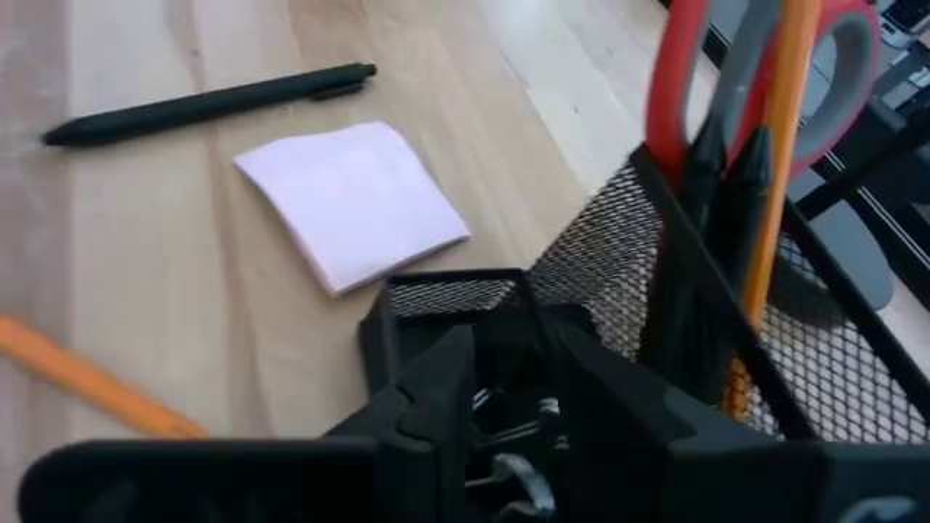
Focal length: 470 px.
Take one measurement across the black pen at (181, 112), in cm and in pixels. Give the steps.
True size ≈ 14.0 cm
Endpoints: (44, 140), (375, 74)
Size in pixels = sqrt((375 - 44)^2 + (140 - 74)^2) = 338 px
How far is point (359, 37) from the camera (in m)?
0.27
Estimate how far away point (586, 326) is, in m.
0.15
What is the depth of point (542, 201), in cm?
25.4
